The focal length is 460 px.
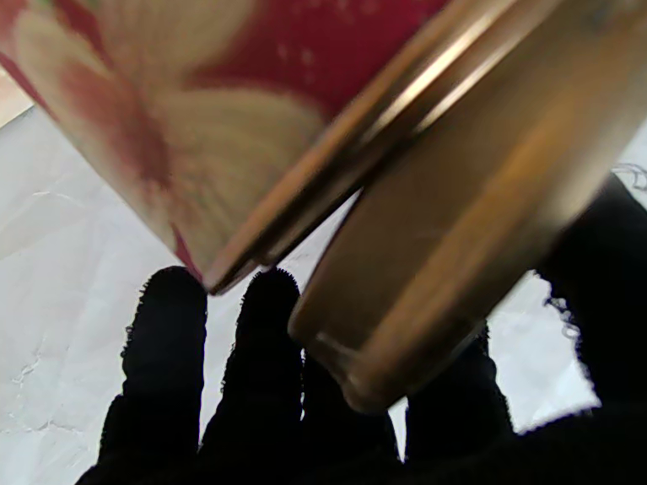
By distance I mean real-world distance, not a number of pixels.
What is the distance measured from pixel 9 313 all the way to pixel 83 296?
41 millimetres

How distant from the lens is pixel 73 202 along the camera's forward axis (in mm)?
272

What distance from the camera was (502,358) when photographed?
29.7cm

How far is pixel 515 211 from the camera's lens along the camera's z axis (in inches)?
2.18

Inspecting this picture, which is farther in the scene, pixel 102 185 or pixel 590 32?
pixel 102 185

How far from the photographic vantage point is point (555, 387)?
298 mm

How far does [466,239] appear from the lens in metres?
0.057

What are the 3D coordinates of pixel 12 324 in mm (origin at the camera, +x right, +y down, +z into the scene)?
(-177, 46, 257)

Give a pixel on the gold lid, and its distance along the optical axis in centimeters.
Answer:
(489,173), 5.5 centimeters

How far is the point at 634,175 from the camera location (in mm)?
361

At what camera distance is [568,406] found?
298mm

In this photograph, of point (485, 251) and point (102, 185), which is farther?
point (102, 185)

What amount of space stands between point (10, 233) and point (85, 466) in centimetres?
13.8

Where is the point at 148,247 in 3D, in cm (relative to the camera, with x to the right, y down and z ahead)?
(-10.5, 0.3, 27.4)

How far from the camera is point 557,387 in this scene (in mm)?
299

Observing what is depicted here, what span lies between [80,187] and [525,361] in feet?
0.978
